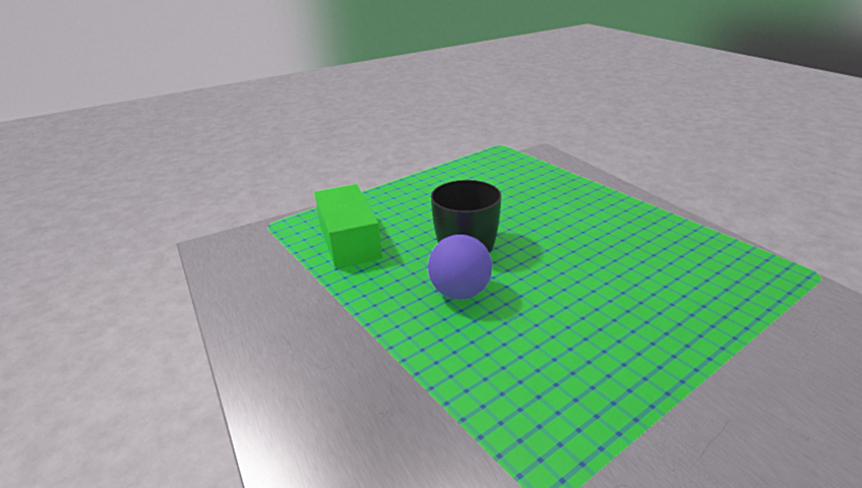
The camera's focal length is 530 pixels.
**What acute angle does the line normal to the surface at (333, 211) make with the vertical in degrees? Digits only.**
0

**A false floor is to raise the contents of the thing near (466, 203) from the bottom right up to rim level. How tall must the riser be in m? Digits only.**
0.061

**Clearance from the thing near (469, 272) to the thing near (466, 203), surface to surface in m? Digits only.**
0.022

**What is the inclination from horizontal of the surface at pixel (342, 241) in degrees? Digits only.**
90

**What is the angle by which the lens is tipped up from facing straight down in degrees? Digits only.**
58

